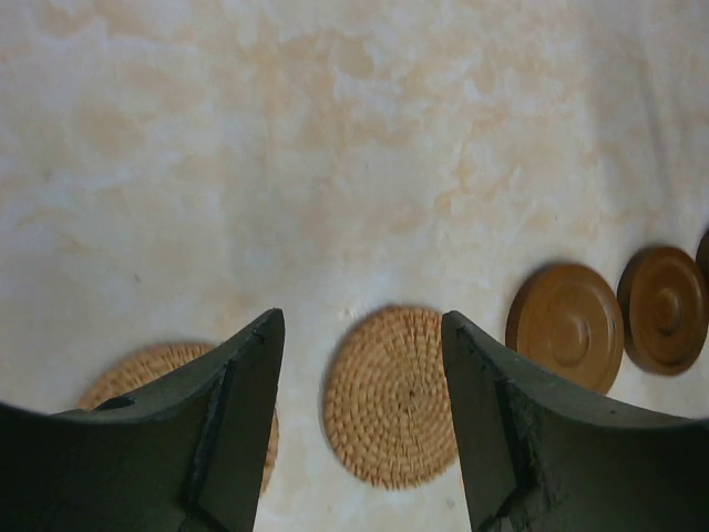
Projected onto the approach axis, the distance from the fingertips to the woven coaster at (156, 360) comes to 0.6 inches.
The straight-line distance between the gripper tips and the wooden coaster at (660, 288) is 12.8 inches.
The separation between the fingertips and the brown coaster at (388, 403) measures 4.7 inches.
The woven coaster at (156, 360) is positioned to the gripper's left.
